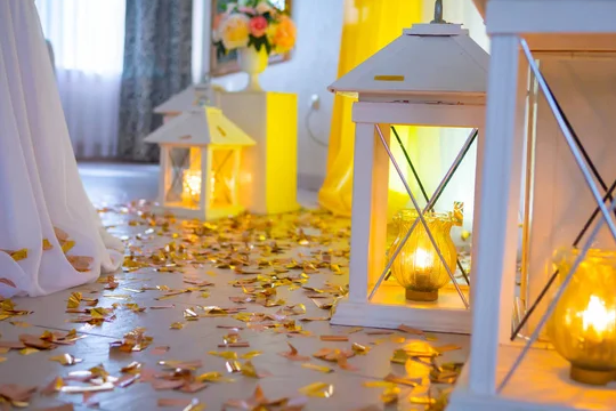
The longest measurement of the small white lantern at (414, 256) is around 0.47 m.
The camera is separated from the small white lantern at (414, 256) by 1.62 m.
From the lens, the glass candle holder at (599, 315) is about 1.29 m away.
